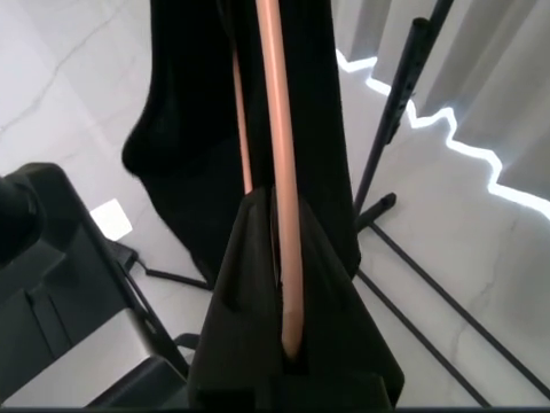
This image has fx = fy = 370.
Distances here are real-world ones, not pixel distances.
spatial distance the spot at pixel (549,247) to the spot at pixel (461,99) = 526mm
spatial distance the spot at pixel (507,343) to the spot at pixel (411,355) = 266mm
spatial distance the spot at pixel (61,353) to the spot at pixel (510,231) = 1287mm
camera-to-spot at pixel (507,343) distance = 1083mm
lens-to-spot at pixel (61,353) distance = 315mm
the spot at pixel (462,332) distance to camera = 1099mm
